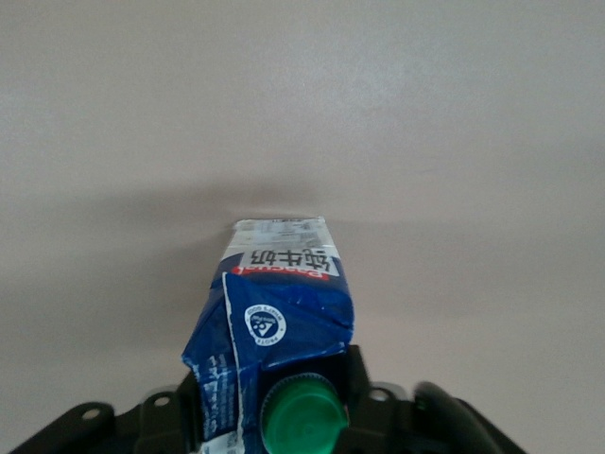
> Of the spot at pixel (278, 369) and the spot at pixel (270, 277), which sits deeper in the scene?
The spot at pixel (270, 277)
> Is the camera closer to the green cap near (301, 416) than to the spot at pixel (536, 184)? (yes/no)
Yes
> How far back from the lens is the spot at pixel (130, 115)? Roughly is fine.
29 cm
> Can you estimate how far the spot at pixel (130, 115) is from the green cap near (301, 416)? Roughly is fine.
27 cm
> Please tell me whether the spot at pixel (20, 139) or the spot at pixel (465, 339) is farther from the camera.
The spot at pixel (465, 339)
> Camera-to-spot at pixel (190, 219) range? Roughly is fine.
32 cm
